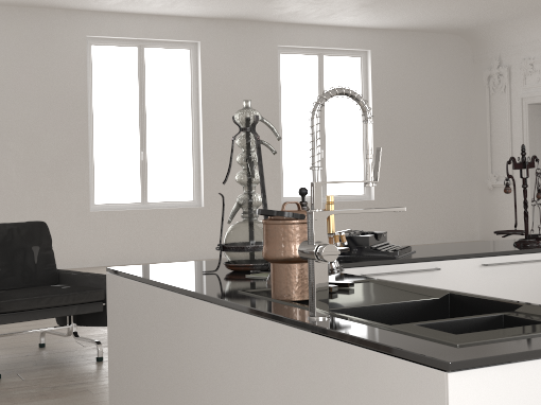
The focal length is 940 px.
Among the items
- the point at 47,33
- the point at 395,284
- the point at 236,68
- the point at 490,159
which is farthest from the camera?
the point at 490,159

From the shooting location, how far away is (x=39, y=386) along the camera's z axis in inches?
234

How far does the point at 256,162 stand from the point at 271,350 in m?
1.24

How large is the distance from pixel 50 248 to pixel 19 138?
6976mm

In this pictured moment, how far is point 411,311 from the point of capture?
2657 millimetres

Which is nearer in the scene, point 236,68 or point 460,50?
point 236,68

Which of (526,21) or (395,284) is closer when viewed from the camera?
(395,284)

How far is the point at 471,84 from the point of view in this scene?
17086 mm

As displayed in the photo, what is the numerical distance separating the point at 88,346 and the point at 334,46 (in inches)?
381

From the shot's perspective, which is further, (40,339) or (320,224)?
(40,339)

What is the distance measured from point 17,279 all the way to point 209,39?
8633 mm

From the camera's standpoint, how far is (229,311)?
272 centimetres

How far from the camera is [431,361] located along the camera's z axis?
1.78m

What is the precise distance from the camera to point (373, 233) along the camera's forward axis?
424 centimetres

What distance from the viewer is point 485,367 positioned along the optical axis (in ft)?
5.80

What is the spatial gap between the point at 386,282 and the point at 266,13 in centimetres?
1195

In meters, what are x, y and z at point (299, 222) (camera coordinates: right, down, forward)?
(0.08, 0.05, 2.64)

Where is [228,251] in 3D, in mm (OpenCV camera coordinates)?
(-154, 183, 3547)

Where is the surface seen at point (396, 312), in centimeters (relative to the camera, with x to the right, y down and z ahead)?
(35, 31, 264)

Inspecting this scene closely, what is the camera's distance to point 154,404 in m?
3.41

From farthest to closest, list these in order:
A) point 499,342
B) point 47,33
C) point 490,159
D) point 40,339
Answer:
point 490,159 → point 47,33 → point 40,339 → point 499,342

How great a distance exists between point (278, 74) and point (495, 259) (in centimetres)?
1181

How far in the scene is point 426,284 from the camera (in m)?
3.94
